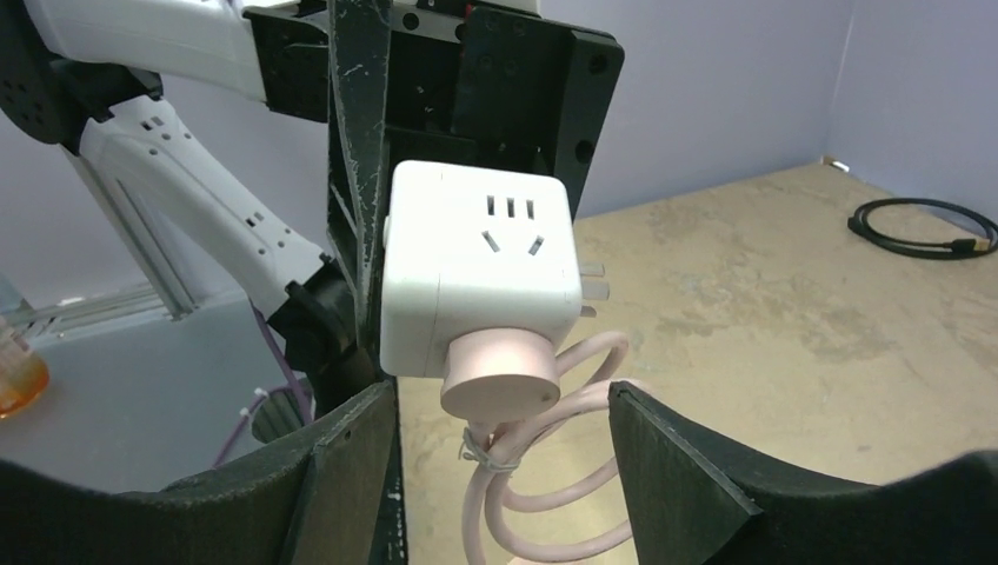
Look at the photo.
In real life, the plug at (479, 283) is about 3.1 inches long.
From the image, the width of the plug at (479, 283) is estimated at 2.2 inches.
